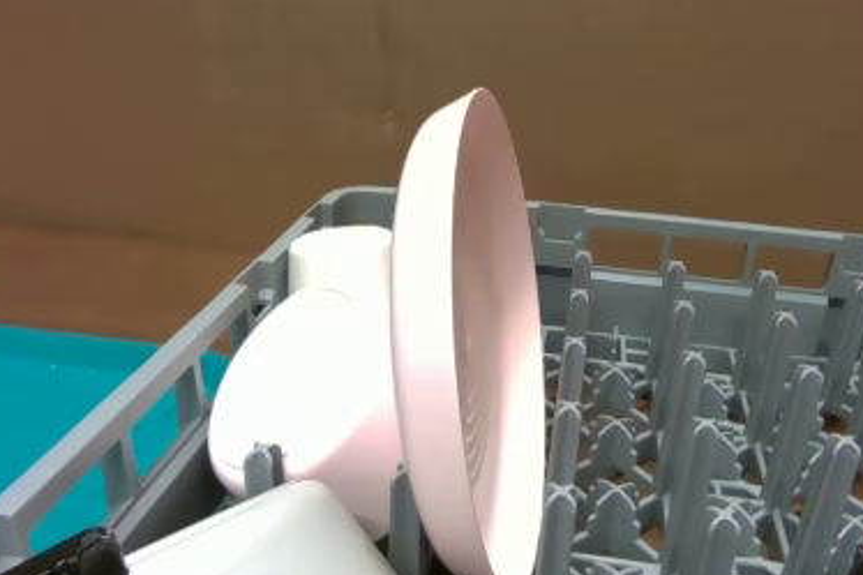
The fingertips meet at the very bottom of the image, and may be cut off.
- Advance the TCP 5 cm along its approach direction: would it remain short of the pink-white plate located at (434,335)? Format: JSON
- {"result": true}
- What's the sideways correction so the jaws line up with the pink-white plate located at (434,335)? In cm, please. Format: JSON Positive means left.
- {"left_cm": 1.3}
